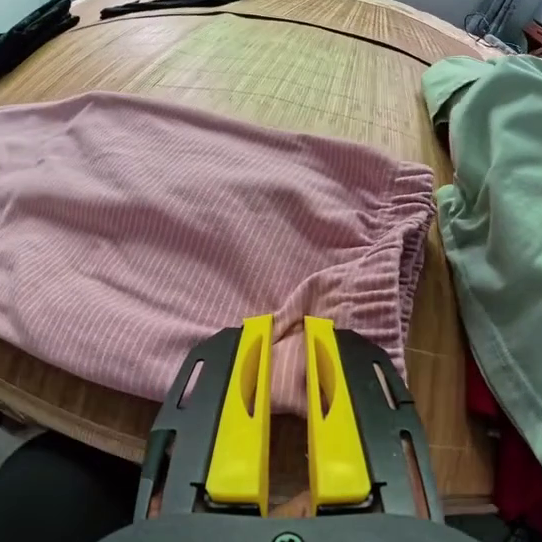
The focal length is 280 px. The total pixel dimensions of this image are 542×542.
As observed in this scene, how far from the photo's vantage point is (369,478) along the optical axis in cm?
5.2

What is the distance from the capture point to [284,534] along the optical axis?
0.037 meters

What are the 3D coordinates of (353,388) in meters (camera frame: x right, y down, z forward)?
(0.026, 0.036, 0.078)

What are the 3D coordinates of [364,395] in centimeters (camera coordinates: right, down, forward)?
(2.9, 3.7, 7.5)

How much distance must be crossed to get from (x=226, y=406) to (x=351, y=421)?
3.7cm

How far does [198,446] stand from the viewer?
2.46 inches

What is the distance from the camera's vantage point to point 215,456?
60 mm

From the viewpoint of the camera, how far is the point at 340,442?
0.202 feet

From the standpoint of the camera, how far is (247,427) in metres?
0.068

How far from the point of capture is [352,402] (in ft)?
0.241

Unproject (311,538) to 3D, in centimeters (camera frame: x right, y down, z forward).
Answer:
(0.7, 4.9, 3.5)

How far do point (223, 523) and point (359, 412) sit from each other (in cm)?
4.8

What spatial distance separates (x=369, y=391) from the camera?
0.077 metres

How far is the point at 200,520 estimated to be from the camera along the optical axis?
4.0cm
